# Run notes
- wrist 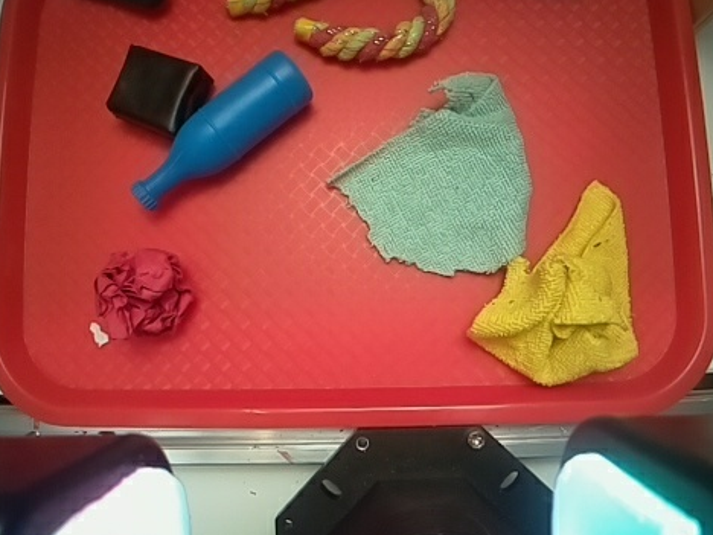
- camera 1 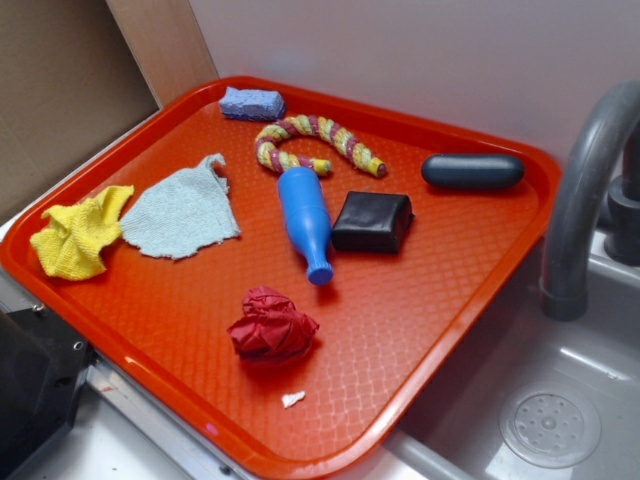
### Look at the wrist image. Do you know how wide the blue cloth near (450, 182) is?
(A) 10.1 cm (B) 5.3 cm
(A) 10.1 cm

